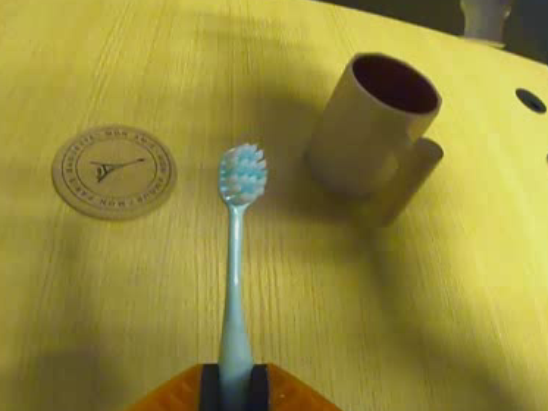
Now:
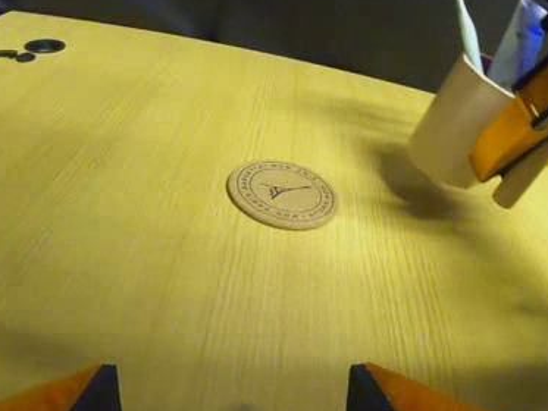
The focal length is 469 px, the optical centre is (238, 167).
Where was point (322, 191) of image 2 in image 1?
[159, 163]
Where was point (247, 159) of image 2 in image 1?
[80, 127]
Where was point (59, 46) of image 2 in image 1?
out of view
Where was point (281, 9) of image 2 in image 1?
out of view
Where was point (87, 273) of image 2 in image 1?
out of view
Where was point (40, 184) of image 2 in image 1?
out of view
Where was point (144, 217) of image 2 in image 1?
out of view
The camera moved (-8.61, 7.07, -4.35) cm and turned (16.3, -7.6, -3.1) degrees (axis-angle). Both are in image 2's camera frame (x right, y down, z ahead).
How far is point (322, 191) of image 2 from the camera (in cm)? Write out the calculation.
Same point in image 1: (159, 163)
Lens distortion: small
Without the rotation = (159, 163) rotated by (-16.3, 7.6, 3.1) degrees = (217, 296)
Parallax in x = 217 - 322 = -105 px
Pixels from centre = 217 - 238 = -21 px
Depth = (focal length × move right - pixels from centre × move ahead) / parallax = (469 × (-8.61) - (-21) × (-4.35)) / (-105) = (-4038.09 - 91.35) / (-105) = -4129.44 / (-105) = 39.3 cm
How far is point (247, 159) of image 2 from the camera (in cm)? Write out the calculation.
Same point in image 1: (80, 127)
Lens distortion: too large to triangulate
Depth ≈ 41.3 cm
